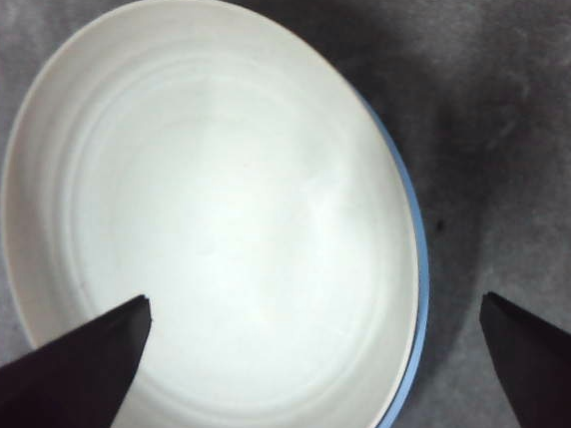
Prompt: Calculate the tool-frame translation, excluding approach, that aligns the gripper with the white plate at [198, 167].
(1) left by 5.7 centimeters, up by 0.9 centimeters (2) right by 5.7 centimeters, up by 0.9 centimeters
Response: (1) left by 5.7 centimeters, up by 0.9 centimeters

Prompt: I'd like the distance from the camera to the white plate.
(1) 10.7 centimeters (2) 21.4 centimeters (3) 5.3 centimeters (4) 2.7 centimeters
Response: (2) 21.4 centimeters

